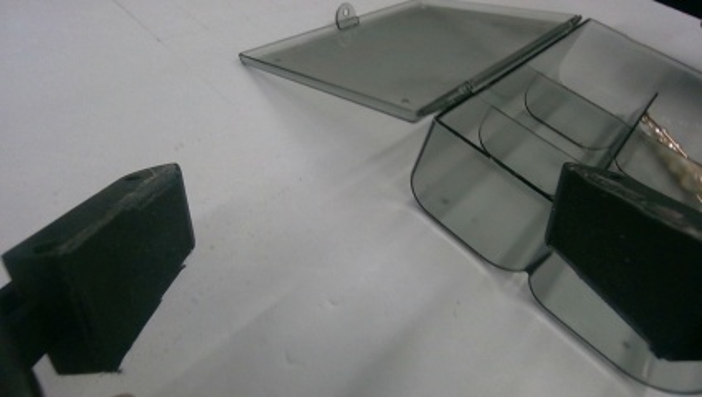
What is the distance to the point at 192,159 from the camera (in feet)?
0.514

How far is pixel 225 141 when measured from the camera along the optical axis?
167mm

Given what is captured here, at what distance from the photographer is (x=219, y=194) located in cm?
14.8

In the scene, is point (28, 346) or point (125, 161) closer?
point (28, 346)

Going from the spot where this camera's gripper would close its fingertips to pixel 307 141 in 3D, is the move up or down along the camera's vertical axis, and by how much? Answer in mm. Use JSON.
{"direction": "up", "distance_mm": 24}

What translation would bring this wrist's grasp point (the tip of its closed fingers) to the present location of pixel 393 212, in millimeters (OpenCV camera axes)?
(14, 11, 52)

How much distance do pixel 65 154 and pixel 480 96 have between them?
0.174 meters

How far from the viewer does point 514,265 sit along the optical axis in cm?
15.3

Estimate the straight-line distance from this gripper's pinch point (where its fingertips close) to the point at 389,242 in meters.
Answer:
0.049

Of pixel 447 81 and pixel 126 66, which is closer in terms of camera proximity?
pixel 126 66

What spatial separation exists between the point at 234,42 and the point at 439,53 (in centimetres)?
14.1

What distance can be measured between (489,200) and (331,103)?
98mm

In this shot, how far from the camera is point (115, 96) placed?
17.2 centimetres

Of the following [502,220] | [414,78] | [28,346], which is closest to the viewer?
[28,346]

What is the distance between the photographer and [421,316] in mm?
132

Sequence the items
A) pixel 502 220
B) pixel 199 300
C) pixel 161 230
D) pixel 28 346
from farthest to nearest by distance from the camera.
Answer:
pixel 502 220 > pixel 199 300 > pixel 161 230 > pixel 28 346

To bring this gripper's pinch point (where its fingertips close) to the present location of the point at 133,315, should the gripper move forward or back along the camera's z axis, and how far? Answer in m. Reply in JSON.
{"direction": "back", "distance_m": 0.046}

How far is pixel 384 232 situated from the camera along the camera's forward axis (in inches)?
5.97

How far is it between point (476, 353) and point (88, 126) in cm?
18.6

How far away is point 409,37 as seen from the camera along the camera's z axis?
26.5cm

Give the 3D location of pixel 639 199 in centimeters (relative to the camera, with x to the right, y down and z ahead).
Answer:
(5.3, 0.0, 6.5)

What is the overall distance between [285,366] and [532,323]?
9.4 cm

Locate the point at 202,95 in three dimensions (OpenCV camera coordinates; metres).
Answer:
(-0.076, -0.053, 0.184)

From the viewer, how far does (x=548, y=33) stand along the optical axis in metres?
0.203

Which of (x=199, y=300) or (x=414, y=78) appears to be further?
(x=414, y=78)

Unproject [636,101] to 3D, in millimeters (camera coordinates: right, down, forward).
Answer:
(187, -64, 234)

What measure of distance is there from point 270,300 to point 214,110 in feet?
0.342
